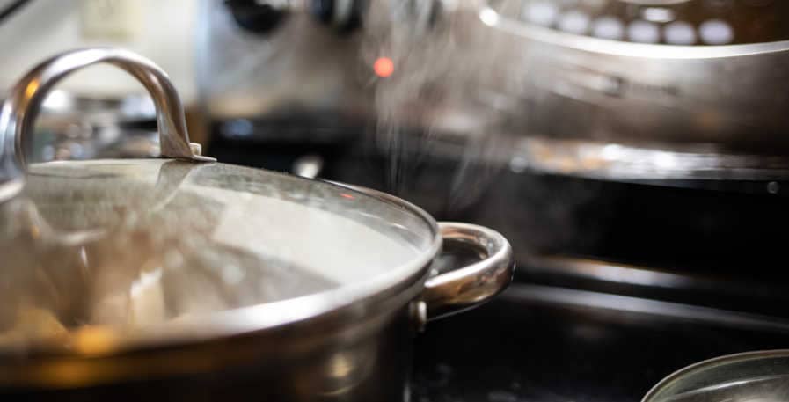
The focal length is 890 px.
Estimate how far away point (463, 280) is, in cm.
56.6
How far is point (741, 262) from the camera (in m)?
0.832
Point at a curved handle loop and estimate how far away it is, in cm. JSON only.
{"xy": [471, 275], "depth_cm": 56.7}
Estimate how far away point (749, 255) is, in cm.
82.8
